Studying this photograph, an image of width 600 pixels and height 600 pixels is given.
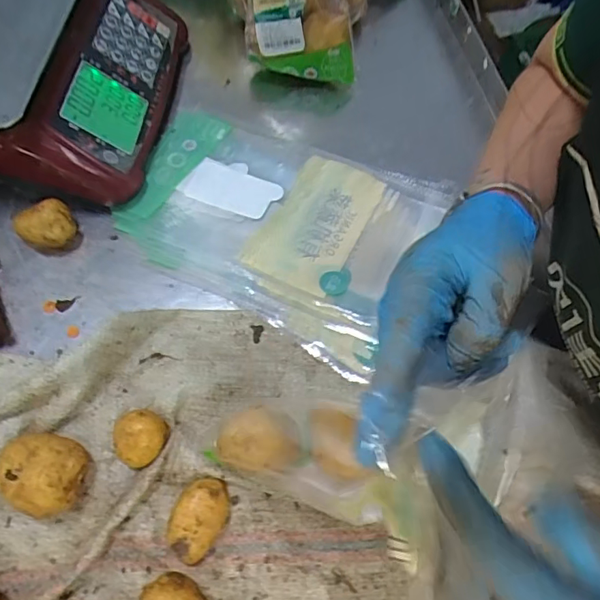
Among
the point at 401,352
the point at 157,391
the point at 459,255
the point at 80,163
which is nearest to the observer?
the point at 401,352

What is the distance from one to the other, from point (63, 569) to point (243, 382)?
0.717 feet

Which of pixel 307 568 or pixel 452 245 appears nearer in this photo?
pixel 452 245

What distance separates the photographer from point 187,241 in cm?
56.9

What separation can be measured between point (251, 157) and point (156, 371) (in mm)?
279

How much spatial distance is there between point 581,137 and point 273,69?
43.4cm

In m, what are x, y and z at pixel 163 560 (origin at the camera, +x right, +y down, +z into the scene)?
(-0.119, 0.228, 0.437)

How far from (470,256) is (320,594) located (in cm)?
33.6

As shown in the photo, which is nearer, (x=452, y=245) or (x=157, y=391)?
(x=452, y=245)

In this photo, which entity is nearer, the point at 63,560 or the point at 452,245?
the point at 452,245

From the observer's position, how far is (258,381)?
1.643 ft

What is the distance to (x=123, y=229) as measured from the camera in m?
0.570

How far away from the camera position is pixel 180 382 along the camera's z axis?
0.488m

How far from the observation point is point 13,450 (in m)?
0.433

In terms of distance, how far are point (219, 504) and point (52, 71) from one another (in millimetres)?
468

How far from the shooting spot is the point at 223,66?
0.638 meters

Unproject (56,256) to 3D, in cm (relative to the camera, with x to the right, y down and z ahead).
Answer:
(-27.1, -4.8, 55.6)

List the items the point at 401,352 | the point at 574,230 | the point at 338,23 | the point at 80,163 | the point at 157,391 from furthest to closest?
the point at 338,23 > the point at 80,163 > the point at 157,391 > the point at 574,230 > the point at 401,352

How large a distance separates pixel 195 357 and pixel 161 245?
0.470ft

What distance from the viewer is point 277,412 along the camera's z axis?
37.8 cm

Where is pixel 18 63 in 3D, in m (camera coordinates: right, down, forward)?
(-0.286, -0.241, 0.509)

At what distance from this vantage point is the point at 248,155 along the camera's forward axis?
60.7 cm

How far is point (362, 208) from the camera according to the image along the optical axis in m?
0.590
